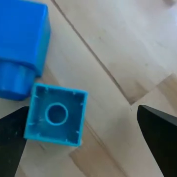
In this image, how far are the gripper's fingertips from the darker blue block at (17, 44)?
approximately 6.3 cm
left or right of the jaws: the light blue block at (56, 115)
left
